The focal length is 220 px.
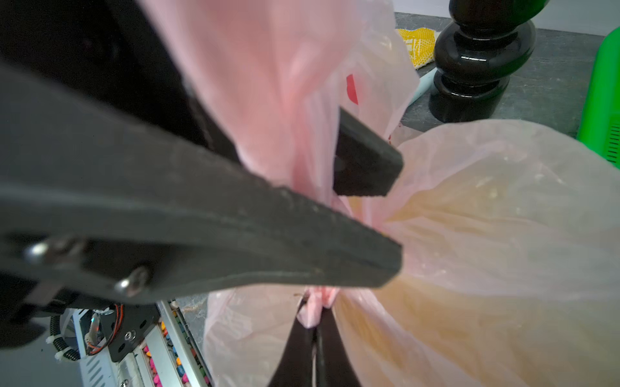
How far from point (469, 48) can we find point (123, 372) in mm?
579

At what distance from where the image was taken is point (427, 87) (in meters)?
0.362

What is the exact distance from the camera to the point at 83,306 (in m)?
0.296

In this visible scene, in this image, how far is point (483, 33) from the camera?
23.6cm

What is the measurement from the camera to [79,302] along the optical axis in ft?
0.937

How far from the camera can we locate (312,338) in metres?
0.073

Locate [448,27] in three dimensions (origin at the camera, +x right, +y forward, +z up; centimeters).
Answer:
(17.4, 27.5, 19.0)

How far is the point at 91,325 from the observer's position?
0.324m

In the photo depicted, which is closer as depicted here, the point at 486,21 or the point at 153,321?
the point at 486,21

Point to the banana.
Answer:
[469,234]

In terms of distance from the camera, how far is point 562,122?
11.31 inches

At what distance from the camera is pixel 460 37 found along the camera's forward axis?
256 mm

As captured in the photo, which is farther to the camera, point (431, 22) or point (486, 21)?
point (431, 22)

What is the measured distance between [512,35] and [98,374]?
648 millimetres

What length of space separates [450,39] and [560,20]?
0.945ft

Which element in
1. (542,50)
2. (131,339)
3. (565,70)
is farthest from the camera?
(542,50)

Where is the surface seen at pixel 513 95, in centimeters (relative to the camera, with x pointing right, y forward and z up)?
(30.6, 32.9, 13.1)

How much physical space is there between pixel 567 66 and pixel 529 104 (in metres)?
0.093
